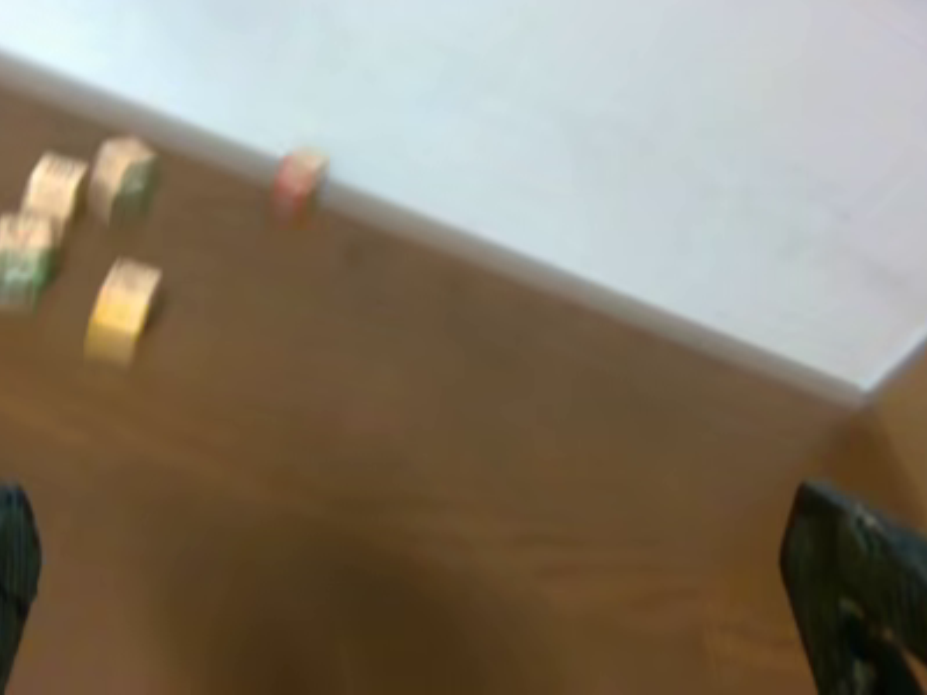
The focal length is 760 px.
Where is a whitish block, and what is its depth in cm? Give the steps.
Position in the image: (128, 291)
Edge pixels: (105, 359), (137, 264)
Apparent size = √((137 - 105)² + (359 - 264)²) = 100 px
Physical size ≈ 6.2 cm
Depth = focal length × physical size / apparent size = 760 × 6.2 / 100 = 47.1 cm
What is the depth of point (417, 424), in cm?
51.4
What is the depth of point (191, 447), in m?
0.435
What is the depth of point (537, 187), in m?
0.679
